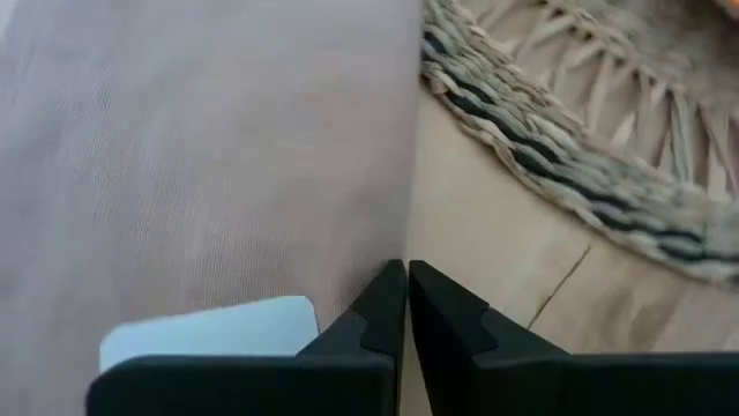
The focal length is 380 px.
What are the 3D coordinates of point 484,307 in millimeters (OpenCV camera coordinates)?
(22, 19, 74)

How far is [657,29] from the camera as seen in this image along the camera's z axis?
0.468 ft

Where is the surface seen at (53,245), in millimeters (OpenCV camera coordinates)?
(-88, 9, 102)

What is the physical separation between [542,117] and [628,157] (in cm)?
3.3

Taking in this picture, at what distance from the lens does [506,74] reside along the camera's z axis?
13.2cm

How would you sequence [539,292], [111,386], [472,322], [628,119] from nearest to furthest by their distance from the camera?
[111,386] → [472,322] → [539,292] → [628,119]

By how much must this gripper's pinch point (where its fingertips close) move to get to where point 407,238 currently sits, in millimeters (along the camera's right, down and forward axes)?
(1, -11, 5)

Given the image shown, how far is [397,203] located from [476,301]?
1.83 inches

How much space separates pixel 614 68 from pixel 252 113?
0.426 feet

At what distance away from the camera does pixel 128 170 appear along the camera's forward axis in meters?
0.11

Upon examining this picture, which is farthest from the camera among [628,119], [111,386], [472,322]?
[628,119]

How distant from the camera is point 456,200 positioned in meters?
0.12

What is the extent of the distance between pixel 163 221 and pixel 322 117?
0.06m

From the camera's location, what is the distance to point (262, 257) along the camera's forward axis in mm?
109

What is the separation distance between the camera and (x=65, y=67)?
11.5cm

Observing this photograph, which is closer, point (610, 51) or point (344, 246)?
point (344, 246)

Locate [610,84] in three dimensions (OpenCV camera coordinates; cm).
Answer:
(8.6, -4.6, 13.4)

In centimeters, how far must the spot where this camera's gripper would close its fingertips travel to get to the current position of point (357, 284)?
1.5

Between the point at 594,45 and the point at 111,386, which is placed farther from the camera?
the point at 594,45

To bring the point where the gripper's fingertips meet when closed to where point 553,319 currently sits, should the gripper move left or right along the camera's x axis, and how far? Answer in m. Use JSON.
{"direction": "right", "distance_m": 0.043}

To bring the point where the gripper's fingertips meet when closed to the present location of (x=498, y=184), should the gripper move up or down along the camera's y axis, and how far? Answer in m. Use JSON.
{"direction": "up", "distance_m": 0.028}

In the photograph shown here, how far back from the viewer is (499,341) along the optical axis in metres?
0.06

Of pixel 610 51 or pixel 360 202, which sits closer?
pixel 360 202

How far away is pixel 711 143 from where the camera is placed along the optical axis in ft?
0.43

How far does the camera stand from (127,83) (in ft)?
0.38
